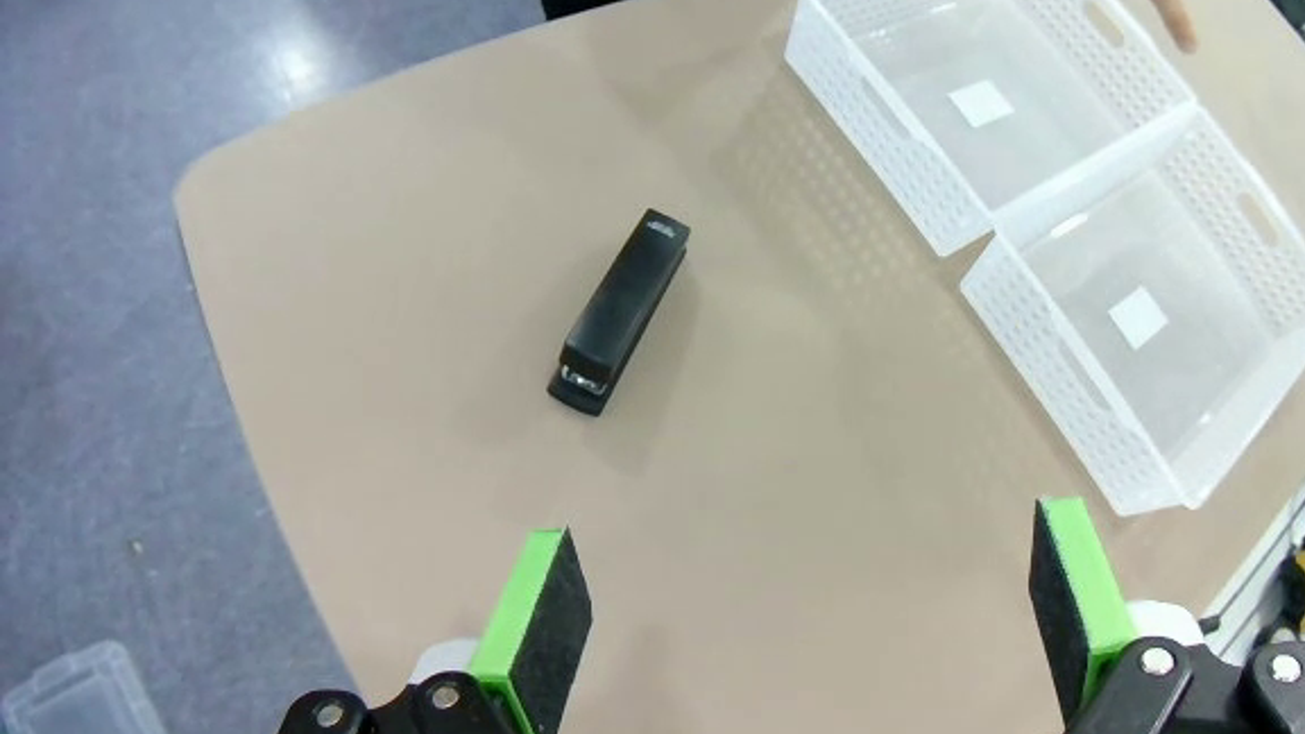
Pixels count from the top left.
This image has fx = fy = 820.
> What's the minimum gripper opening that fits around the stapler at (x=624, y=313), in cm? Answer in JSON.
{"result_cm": 3.2}
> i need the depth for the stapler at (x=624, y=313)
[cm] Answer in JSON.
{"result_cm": 42.0}
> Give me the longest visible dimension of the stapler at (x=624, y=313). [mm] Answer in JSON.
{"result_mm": 119}
